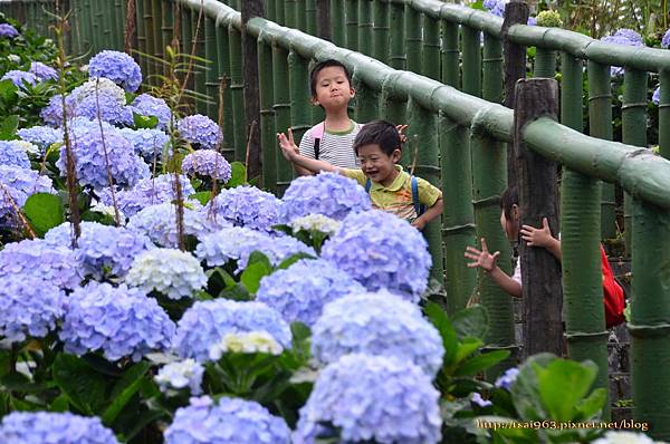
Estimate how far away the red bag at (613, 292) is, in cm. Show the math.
Edge pixels: (602, 245), (608, 328)
Physical span ≈ 21.7 cm
Apparent span = √((608 − 602)² + (328 − 245)²) = 83 px
Focal length ≈ 2210 px
Distance = focal length × physical span ÷ apparent span = 2210 × 21.7 ÷ 83 = 577.8 cm
